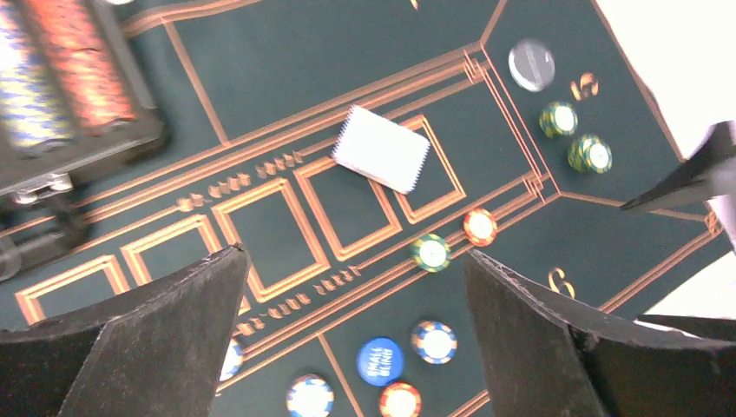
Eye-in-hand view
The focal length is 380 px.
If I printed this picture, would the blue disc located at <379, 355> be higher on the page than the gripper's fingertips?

no

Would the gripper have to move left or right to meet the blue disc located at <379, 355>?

right

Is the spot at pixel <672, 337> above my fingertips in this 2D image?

no

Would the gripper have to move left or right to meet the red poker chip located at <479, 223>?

right

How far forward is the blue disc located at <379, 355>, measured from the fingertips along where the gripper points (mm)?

approx. 53 mm

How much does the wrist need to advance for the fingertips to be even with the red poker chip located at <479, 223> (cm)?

approx. 18.8 cm

